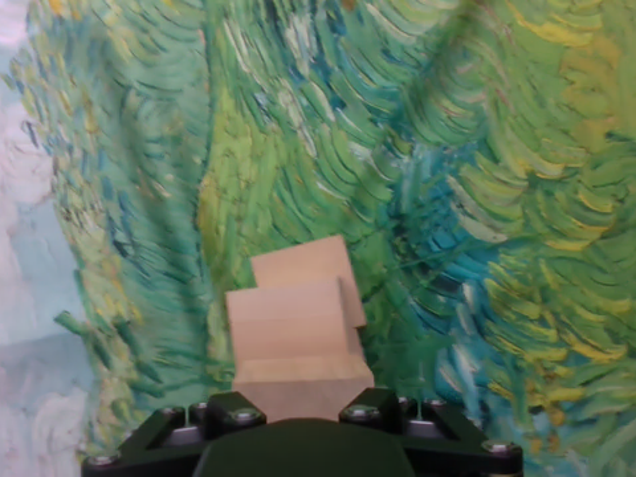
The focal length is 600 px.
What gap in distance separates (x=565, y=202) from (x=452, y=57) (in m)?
0.130

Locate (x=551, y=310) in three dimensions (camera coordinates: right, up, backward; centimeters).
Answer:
(16.2, -5.0, -41.8)

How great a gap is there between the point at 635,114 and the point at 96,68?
1.283ft

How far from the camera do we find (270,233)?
1.418ft

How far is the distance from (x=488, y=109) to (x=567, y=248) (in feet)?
0.370

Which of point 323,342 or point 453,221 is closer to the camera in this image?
point 323,342

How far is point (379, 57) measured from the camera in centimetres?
43.6

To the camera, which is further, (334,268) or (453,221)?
(453,221)

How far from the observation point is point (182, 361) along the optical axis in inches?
16.82

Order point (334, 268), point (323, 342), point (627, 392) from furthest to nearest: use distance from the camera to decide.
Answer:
point (627, 392)
point (334, 268)
point (323, 342)

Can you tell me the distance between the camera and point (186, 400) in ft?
1.389

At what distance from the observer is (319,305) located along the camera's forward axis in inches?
12.28

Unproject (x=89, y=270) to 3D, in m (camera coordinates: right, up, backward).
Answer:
(-0.166, -0.024, -0.436)

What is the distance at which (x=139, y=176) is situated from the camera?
17.18 inches

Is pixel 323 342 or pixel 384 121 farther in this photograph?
pixel 384 121

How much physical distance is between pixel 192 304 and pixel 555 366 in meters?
0.257

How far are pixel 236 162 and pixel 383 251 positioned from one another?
0.125 meters

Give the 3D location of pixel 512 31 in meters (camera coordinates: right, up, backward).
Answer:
(0.140, 0.149, -0.432)

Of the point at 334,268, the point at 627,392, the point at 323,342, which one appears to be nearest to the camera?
the point at 323,342

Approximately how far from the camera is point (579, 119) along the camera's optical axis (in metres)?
0.426

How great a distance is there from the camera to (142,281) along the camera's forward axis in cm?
43.3

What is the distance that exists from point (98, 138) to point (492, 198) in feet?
0.951

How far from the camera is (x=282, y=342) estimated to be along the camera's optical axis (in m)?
0.311
